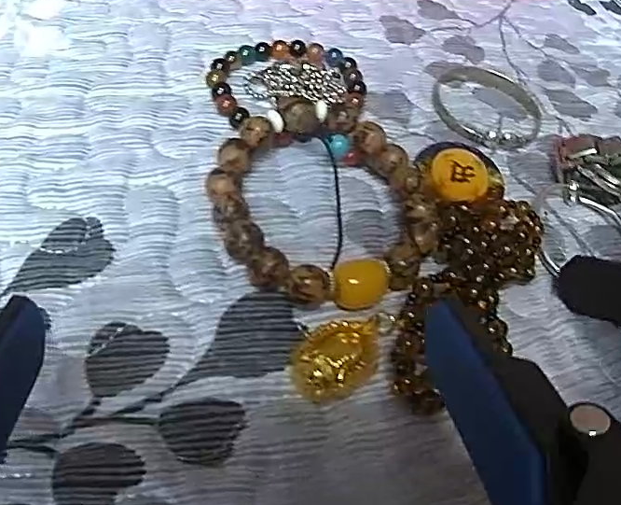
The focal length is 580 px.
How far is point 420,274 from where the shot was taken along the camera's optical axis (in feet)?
0.560

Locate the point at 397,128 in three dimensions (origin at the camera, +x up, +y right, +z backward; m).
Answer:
(0.046, 0.033, -0.212)

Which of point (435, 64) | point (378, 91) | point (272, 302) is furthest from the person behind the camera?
point (435, 64)

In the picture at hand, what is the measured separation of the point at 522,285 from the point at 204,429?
10.5 centimetres

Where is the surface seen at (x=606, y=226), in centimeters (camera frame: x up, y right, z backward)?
(0.6, 11.2, -19.6)

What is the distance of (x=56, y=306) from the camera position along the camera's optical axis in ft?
0.469

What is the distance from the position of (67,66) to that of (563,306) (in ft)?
0.668

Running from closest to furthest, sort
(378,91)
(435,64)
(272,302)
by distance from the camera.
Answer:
(272,302), (378,91), (435,64)

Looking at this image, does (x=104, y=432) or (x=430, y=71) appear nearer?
(x=104, y=432)

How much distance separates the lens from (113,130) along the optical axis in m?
0.186

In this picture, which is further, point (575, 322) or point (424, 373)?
point (575, 322)

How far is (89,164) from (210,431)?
97mm

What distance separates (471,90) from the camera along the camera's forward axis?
0.236m

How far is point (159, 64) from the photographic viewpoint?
21.5 cm

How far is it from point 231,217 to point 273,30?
0.400 ft

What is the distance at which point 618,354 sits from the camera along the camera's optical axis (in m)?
0.160

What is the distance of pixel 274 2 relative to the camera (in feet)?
0.854

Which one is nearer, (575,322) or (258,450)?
(258,450)

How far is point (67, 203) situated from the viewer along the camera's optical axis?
165mm

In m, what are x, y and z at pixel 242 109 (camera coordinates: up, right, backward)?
(0.050, -0.023, -0.196)

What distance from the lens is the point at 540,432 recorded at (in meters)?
0.079

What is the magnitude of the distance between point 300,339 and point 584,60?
9.19 inches
